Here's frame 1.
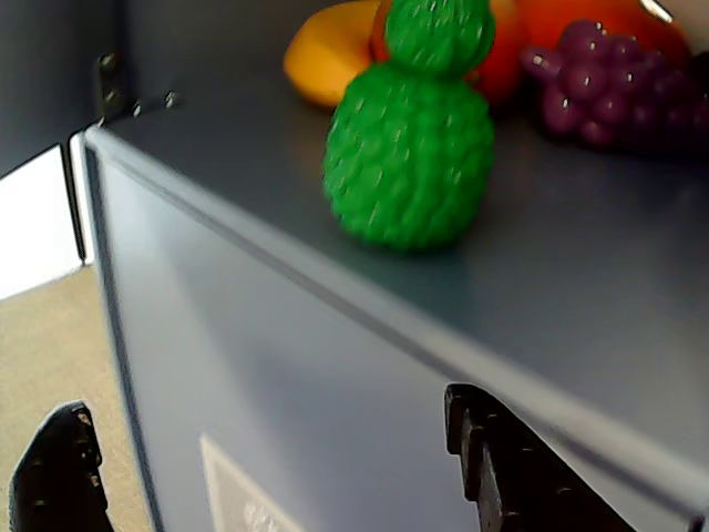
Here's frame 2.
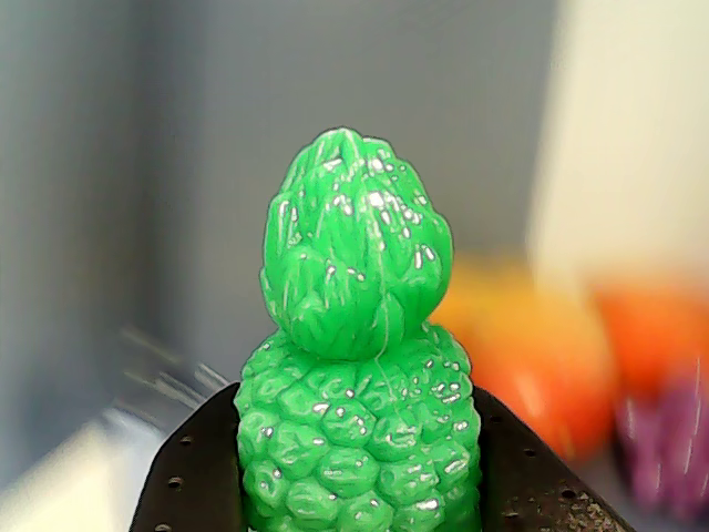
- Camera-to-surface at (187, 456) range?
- Close to 110 mm.
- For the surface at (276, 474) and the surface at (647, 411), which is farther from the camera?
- The surface at (647, 411) is more distant.
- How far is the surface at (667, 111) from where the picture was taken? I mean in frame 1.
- Approximately 250 mm.
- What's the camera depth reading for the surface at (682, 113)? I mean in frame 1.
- About 251 mm from the camera.
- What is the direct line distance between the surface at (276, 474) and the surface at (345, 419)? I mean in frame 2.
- They're about 14 mm apart.
